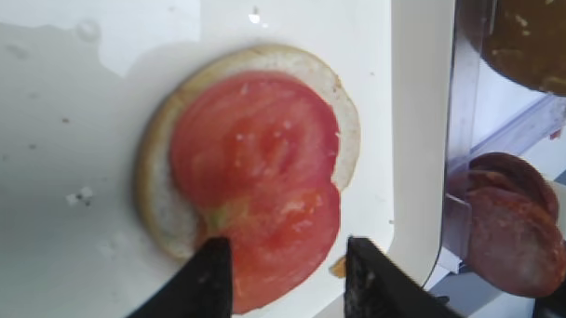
Relative to the gripper, the tray at pixel (421, 103) is on the right.
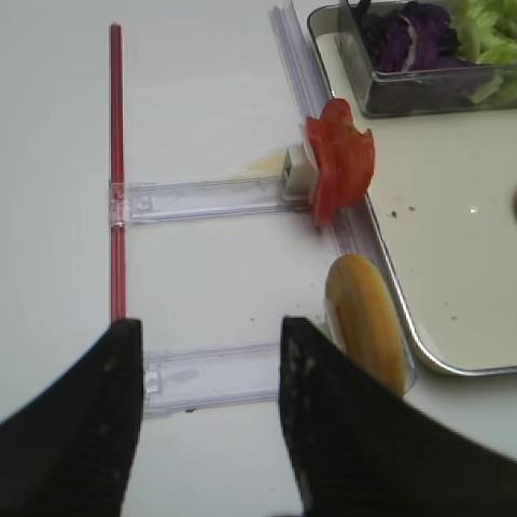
Relative to the gripper, the tray stand tomato slices at pixel (339, 162) is on the right.
